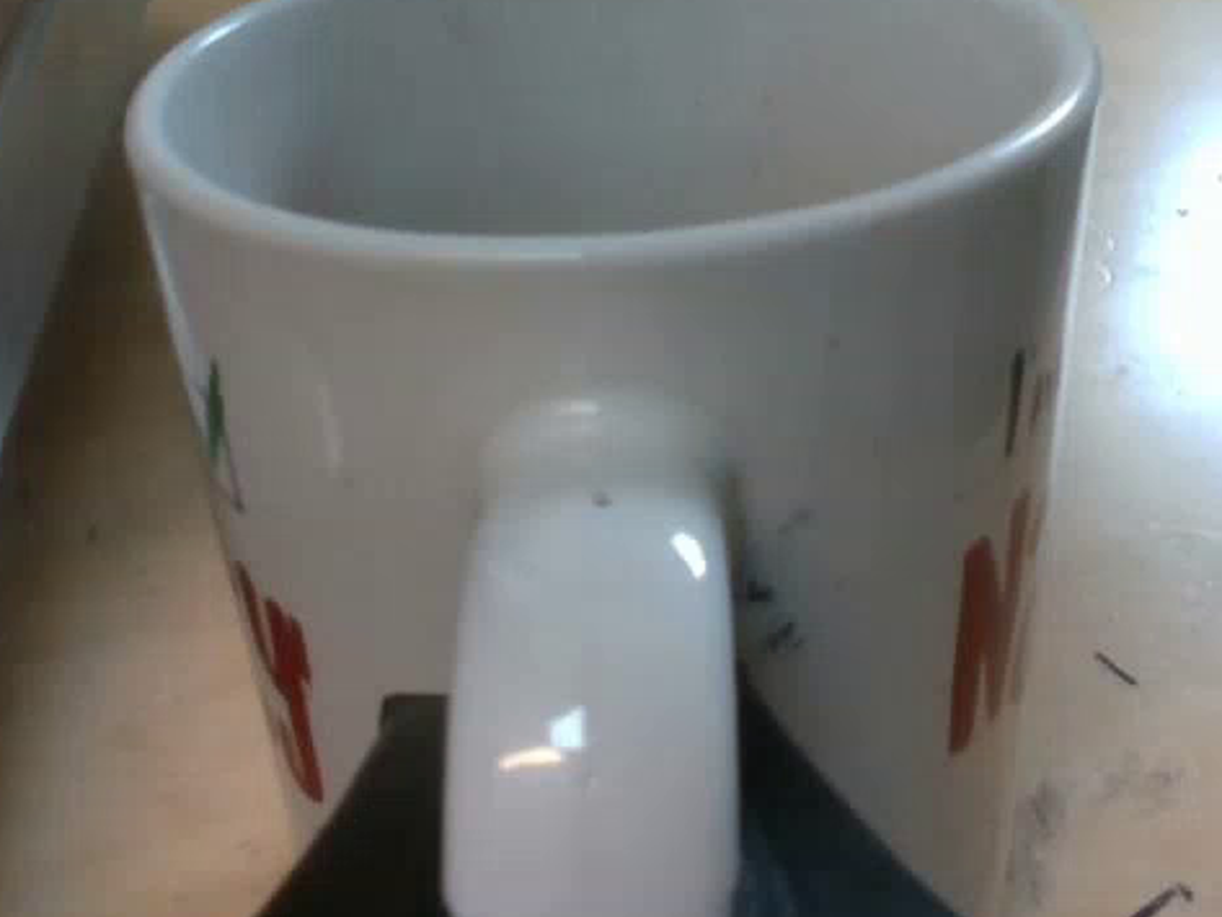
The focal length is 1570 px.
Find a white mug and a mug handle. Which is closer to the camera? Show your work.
White mug: at (618, 272), depth ≈ 11.0 cm
Mug handle: at (587, 822), depth ≈ 8.4 cm
Depths: 8.4 < 11.0
Closer: mug handle
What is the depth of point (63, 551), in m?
0.246
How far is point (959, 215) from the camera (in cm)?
11.8
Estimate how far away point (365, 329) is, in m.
0.114
